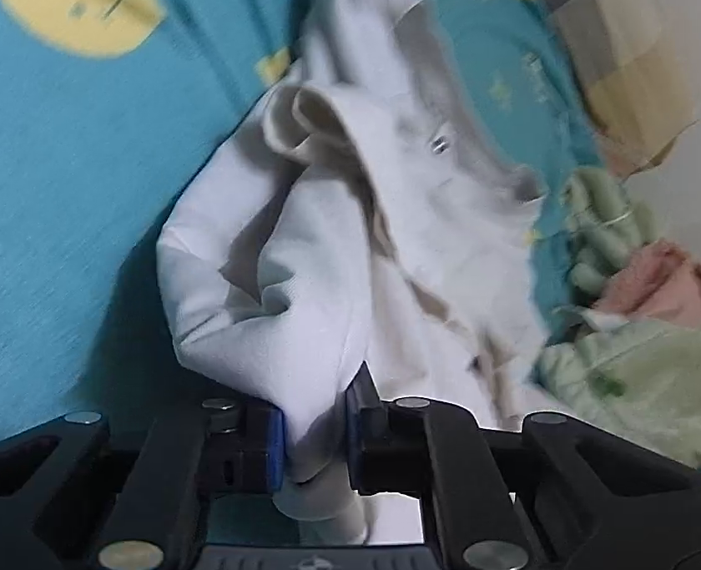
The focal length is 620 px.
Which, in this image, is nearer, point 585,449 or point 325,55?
point 585,449

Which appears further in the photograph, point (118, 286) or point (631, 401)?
point (631, 401)

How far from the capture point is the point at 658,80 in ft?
3.525

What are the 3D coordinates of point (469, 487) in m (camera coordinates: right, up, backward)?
(0.016, -0.027, -0.078)

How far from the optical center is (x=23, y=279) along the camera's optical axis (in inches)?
6.89

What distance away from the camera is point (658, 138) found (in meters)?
1.144

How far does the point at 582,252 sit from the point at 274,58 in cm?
64.2

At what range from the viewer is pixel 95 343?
0.191 metres

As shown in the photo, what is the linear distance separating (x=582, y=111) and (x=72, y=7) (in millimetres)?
1015

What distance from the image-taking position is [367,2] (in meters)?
0.326

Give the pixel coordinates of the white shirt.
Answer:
(310, 264)

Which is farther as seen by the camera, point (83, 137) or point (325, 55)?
point (325, 55)

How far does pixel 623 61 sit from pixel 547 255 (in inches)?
22.44

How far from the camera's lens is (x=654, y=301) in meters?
0.697

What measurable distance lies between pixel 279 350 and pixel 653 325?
0.585 meters

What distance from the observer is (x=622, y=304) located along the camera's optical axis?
718mm

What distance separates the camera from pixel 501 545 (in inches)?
2.57

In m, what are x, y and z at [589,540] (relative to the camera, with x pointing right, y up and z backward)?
(0.028, -0.030, -0.065)
